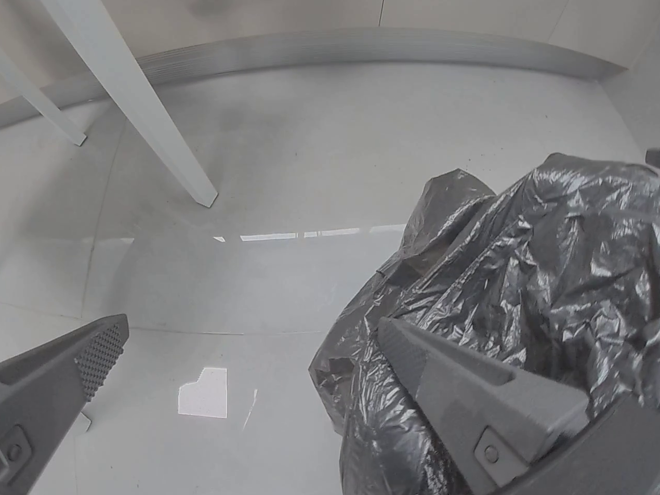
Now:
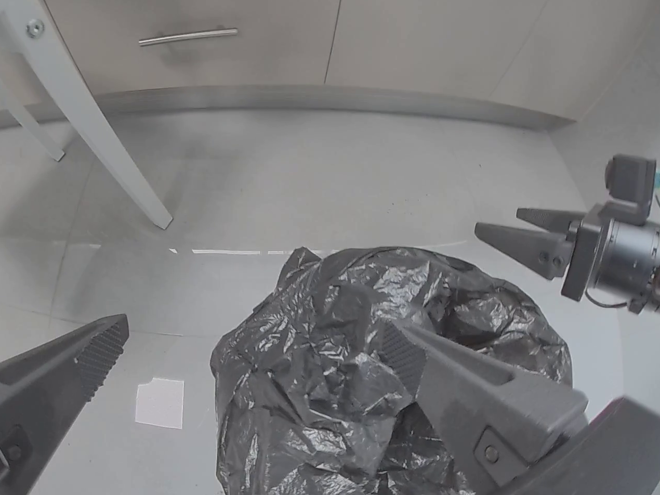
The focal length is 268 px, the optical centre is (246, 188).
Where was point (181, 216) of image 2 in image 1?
[226, 190]
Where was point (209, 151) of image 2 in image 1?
[252, 115]
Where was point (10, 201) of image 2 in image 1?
[31, 195]
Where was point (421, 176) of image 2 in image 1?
[492, 128]
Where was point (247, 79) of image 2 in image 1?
[290, 26]
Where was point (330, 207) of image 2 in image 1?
[403, 167]
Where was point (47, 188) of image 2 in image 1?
[70, 176]
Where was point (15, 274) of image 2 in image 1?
[39, 275]
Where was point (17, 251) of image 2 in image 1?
[41, 249]
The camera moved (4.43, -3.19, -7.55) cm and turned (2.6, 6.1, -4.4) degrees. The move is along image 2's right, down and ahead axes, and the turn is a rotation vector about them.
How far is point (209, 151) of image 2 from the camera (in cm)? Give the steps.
Match in image 1: (252, 115)
Lens distortion: small
Without the rotation = (252, 115) rotated by (-2.6, -6.1, 4.4) degrees = (229, 127)
Disparity in y = 127 - 151 = -24 px
Pixels from centre = 127 - 188 = -61 px
Depth = (focal length * move down - pixels from centre * move ahead) / disparity = (268 * (-3.19) - (-61) * (-7.55)) / (-24) = (-854.92 - 460.55) / (-24) = -1315.47 / (-24) = 54.8 cm
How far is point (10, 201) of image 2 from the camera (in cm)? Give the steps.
Match in image 1: (31, 195)
Lens distortion: too large to triangulate
Estimated depth ≈ 49.4 cm
